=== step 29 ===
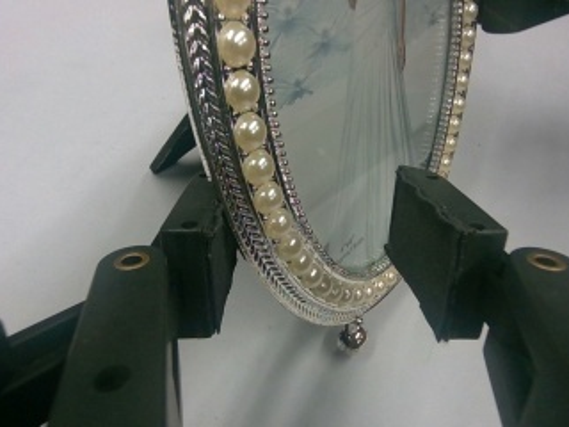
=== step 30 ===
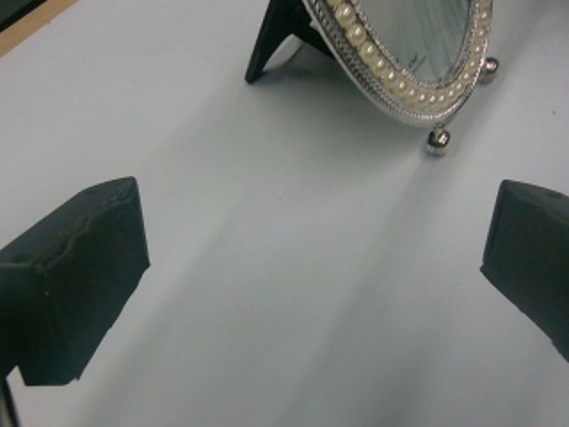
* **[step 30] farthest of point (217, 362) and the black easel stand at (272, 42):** black easel stand at (272, 42)
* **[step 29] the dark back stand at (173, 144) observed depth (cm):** 18.2
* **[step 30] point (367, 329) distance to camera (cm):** 14.7
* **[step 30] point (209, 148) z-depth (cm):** 22.0
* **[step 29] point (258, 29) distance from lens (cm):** 7.7
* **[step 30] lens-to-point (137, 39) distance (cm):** 31.0
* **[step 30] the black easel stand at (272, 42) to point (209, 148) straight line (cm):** 7.9
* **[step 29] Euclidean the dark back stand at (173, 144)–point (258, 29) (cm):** 11.5
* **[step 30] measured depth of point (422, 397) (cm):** 13.0
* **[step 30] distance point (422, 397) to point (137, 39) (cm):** 31.6
